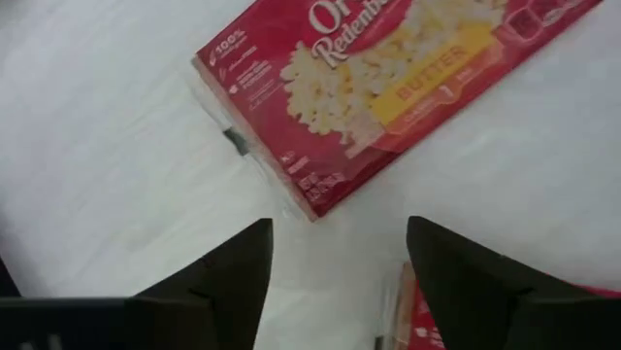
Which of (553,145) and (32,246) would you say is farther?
(32,246)

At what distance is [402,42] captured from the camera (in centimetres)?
14.3

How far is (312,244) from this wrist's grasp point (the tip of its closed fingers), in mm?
50

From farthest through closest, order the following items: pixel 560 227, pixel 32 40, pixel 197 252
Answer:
pixel 32 40
pixel 197 252
pixel 560 227

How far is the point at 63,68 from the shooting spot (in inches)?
7.55

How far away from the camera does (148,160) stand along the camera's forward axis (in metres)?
0.176

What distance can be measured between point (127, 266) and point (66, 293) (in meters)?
0.043

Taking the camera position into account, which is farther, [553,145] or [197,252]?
[197,252]

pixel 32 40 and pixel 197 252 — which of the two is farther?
pixel 32 40

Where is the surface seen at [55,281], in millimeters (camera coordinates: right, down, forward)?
(-150, 60, 181)

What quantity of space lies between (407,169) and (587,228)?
0.080 meters

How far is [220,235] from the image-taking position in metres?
0.165

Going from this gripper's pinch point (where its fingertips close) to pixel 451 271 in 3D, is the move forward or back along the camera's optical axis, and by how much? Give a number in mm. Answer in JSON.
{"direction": "back", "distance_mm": 32}

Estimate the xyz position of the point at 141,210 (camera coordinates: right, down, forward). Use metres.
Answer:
(-0.096, 0.018, 0.175)

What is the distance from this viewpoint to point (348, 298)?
0.495 ft

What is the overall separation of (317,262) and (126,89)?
0.148m

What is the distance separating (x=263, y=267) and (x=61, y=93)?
0.189 meters

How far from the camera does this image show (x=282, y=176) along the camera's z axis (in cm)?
15.7

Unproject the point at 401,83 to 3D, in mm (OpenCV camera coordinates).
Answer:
(40, -43, 142)

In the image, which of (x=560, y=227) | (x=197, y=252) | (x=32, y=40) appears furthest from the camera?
(x=32, y=40)

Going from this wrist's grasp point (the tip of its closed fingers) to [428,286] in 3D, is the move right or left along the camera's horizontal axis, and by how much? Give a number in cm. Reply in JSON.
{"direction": "right", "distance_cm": 2.3}

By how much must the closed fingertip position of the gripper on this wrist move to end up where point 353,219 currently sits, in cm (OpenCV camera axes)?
(1.0, 0.1, 4.4)

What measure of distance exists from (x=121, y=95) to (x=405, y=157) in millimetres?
164

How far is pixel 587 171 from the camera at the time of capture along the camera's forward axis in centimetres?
13.7

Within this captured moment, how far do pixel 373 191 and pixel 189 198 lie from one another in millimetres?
98

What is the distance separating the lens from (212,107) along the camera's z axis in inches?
6.76

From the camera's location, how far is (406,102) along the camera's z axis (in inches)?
5.58
